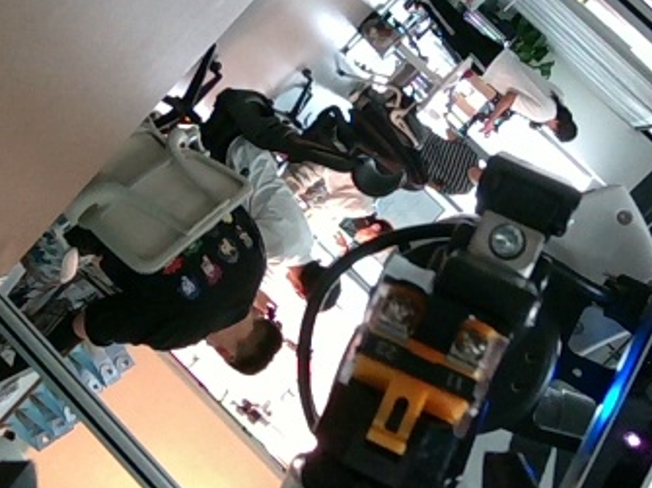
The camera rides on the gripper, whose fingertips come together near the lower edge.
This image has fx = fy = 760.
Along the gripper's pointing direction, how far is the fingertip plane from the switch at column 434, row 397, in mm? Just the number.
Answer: 68
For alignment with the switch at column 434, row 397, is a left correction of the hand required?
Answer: Nope.
